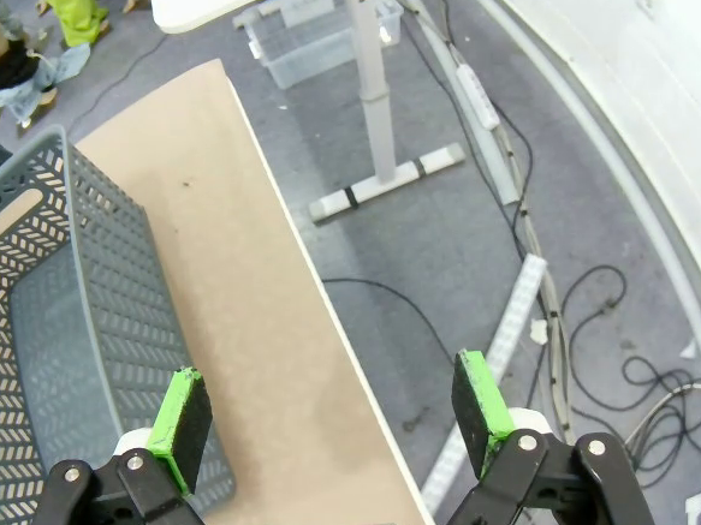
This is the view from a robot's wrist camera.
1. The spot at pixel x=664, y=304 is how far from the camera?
Estimated at 1.087 metres.
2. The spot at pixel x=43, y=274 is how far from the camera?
Estimated at 0.372 metres.
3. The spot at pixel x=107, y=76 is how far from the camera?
Estimated at 1.696 metres.
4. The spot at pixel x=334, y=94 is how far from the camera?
Estimated at 1.471 metres.
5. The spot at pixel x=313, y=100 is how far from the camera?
Estimated at 1.477 metres.
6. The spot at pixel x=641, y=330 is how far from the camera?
Estimated at 1.082 metres.
